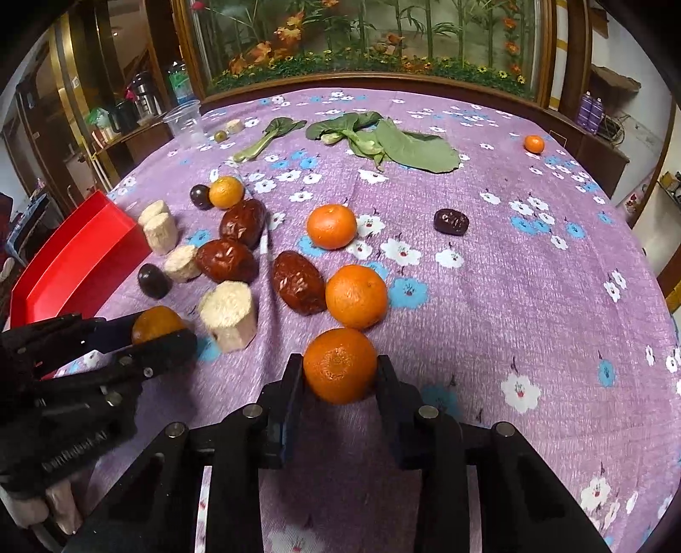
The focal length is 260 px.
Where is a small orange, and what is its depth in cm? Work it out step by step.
Pixel: (339, 361)
Edges: (340, 328), (340, 404)
Span in pixels = 404 - 328 = 76 px
True span ~ 3.4 cm
Distance from the camera = focal length * true span / span in pixels = 260 * 3.4 / 76 = 11.6 cm
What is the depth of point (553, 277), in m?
0.149
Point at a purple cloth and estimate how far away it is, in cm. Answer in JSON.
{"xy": [535, 321], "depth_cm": 13.3}
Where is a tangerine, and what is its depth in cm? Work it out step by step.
Pixel: (356, 292)
Edges: (325, 297), (387, 297)
Span in pixels = 387 - 325 = 62 px
True span ~ 3.1 cm
Distance from the camera = focal length * true span / span in pixels = 260 * 3.1 / 62 = 13.0 cm
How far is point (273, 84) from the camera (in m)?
0.937
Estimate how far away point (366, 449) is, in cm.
10.6
